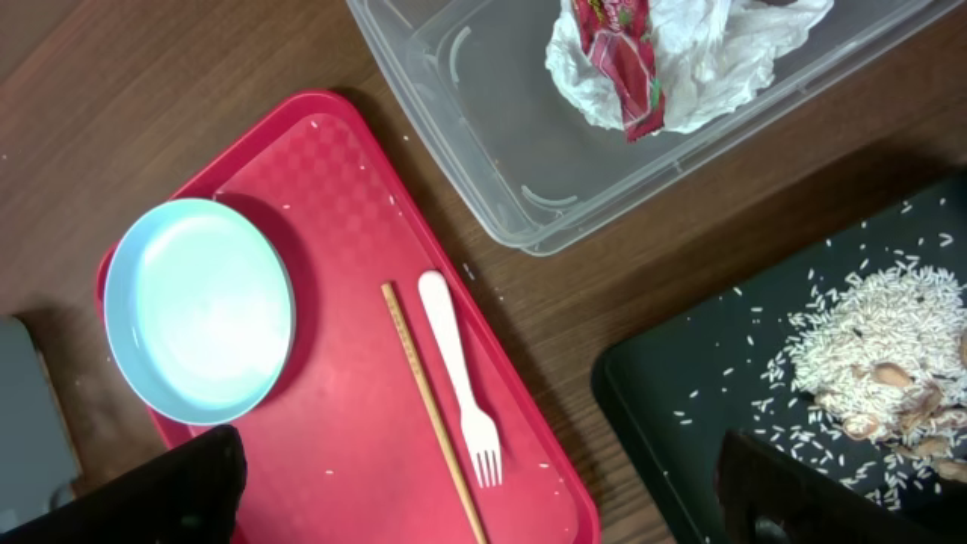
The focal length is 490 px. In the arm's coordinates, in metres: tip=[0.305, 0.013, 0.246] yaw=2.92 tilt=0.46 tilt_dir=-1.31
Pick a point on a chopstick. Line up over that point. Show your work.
Chopstick: at (387, 286)
Going straight down, the gripper lands at: (562, 311)
Error right in the image ≈ -0.131 m
Error up in the image ≈ 0.016 m
Image right, in the arm's axes = (cos(yaw), sin(yaw)) = (cos(2.92), sin(2.92)) = (-0.976, 0.220)
Image up, in the arm's axes = (-sin(yaw), cos(yaw)) = (-0.220, -0.976)
Move = error right × image right + error up × image up = -0.131 × (-0.976, 0.220) + 0.016 × (-0.220, -0.976) = (0.124, -0.044) m
Target = tip + move = (0.305, 0.013) + (0.124, -0.044) = (0.429, -0.031) m
Length of the move = √(0.124² + (-0.044)²) = 0.132 m
Lined up before moving (within 0.02 m)? 0.132 ≥ 0.02, so no
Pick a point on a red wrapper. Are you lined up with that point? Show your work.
Red wrapper: at (632, 53)
Going straight down, the gripper lands at: (562, 311)
Error right in the image ≈ 0.042 m
Error up in the image ≈ 0.159 m
Image right, in the arm's axes = (cos(yaw), sin(yaw)) = (cos(2.92), sin(2.92)) = (-0.976, 0.220)
Image up, in the arm's axes = (-sin(yaw), cos(yaw)) = (-0.220, -0.976)
Move = error right × image right + error up × image up = 0.042 × (-0.976, 0.220) + 0.159 × (-0.220, -0.976) = (-0.076, -0.146) m
Target = tip + move = (0.305, 0.013) + (-0.076, -0.146) = (0.229, -0.133) m
Length of the move = √((-0.076)² + (-0.146)²) = 0.165 m
Lined up (within 0.02 m)? 0.165 ≥ 0.02, so no
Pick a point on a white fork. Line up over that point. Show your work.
White fork: at (478, 428)
Going straight down, the gripper lands at: (562, 311)
Error right in the image ≈ -0.060 m
Error up in the image ≈ -0.086 m
Image right, in the arm's axes = (cos(yaw), sin(yaw)) = (cos(2.92), sin(2.92)) = (-0.976, 0.220)
Image up, in the arm's axes = (-sin(yaw), cos(yaw)) = (-0.220, -0.976)
Move = error right × image right + error up × image up = -0.060 × (-0.976, 0.220) + (-0.086) × (-0.220, -0.976) = (0.077, 0.071) m
Target = tip + move = (0.305, 0.013) + (0.077, 0.071) = (0.382, 0.084) m
Length of the move = √(0.077² + 0.071²) = 0.105 m
Lined up before moving (within 0.02 m)? 0.105 ≥ 0.02, so no
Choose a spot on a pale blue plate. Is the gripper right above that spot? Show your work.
Pale blue plate: at (200, 316)
Going straight down, the gripper lands at: (562, 311)
Error right in the image ≈ -0.304 m
Error up in the image ≈ -0.014 m
Image right, in the arm's axes = (cos(yaw), sin(yaw)) = (cos(2.92), sin(2.92)) = (-0.976, 0.220)
Image up, in the arm's axes = (-sin(yaw), cos(yaw)) = (-0.220, -0.976)
Move = error right × image right + error up × image up = -0.304 × (-0.976, 0.220) + (-0.014) × (-0.220, -0.976) = (0.300, -0.053) m
Target = tip + move = (0.305, 0.013) + (0.300, -0.053) = (0.605, -0.040) m
Length of the move = √(0.300² + (-0.053)²) = 0.305 m
Lined up (within 0.02 m)? 0.305 ≥ 0.02, so no
